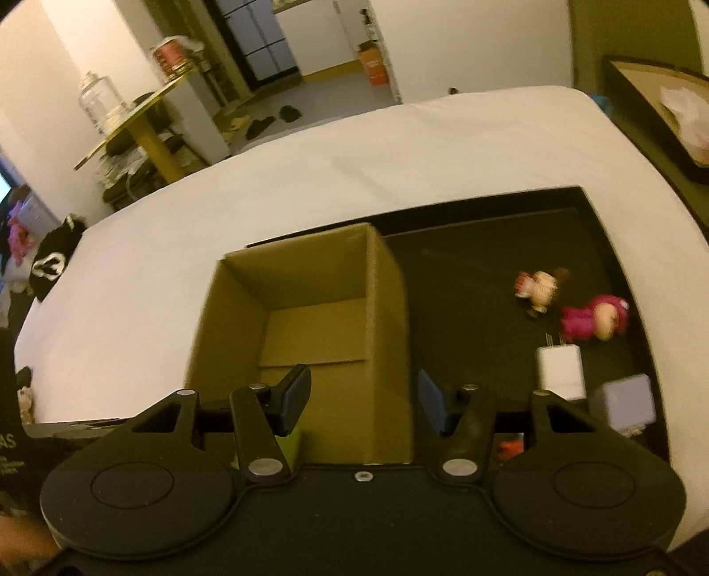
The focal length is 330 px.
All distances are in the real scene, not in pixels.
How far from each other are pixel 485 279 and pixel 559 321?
0.267ft

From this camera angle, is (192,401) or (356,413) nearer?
(192,401)

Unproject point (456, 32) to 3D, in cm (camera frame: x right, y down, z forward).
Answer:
(39.2, -111.2, 103.8)

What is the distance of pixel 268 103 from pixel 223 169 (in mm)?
2018

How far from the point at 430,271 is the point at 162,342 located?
0.36m

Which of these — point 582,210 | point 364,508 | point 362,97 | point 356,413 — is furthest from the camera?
point 362,97

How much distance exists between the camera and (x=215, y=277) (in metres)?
0.27

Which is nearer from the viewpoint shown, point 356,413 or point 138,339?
point 356,413

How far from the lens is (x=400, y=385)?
0.22m

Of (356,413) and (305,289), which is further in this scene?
(305,289)

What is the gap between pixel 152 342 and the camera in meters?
0.40

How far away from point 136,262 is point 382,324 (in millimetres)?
598

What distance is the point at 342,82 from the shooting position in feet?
6.61

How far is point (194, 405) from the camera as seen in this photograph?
79mm

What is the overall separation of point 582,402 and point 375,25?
154.1 centimetres

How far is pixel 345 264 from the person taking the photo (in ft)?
0.93

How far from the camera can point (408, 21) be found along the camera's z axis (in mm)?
1022

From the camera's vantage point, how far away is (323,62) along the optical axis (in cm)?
209.2

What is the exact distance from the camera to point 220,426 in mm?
86

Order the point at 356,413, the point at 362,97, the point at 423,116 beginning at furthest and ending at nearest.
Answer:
the point at 362,97 → the point at 423,116 → the point at 356,413

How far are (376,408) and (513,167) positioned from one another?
1.189 ft

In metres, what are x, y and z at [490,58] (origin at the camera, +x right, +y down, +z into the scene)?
(0.563, -1.048, 1.119)

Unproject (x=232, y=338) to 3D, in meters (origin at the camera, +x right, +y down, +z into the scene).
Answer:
(-0.119, 0.040, 0.281)
